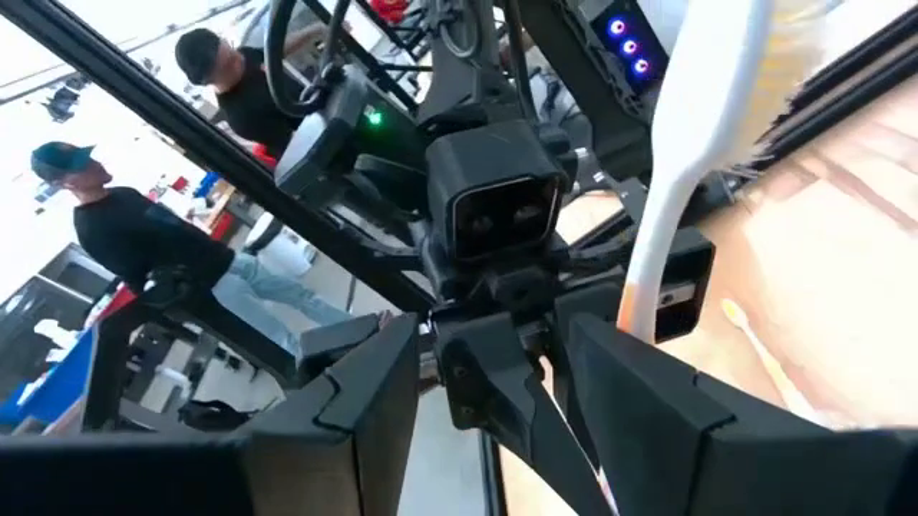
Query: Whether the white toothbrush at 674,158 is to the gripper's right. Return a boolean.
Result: True
